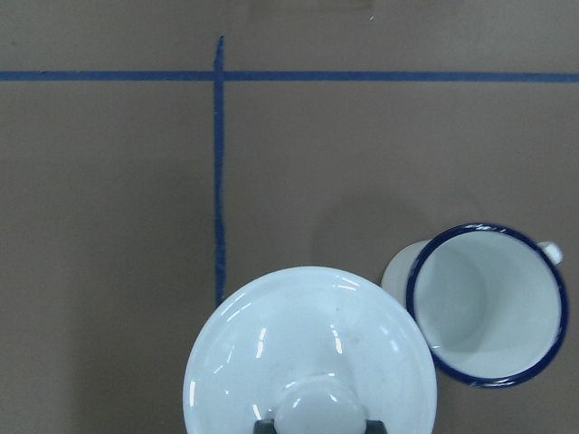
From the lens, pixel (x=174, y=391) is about 36.4 cm away.
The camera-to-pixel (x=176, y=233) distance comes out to 37.9 cm.
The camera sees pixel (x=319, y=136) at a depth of 39.3 cm.
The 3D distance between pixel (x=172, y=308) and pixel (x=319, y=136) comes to 20.5 cm.
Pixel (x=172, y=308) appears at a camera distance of 37.2 cm.
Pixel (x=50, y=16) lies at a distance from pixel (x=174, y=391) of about 36.9 cm.
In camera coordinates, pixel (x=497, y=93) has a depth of 40.2 cm.
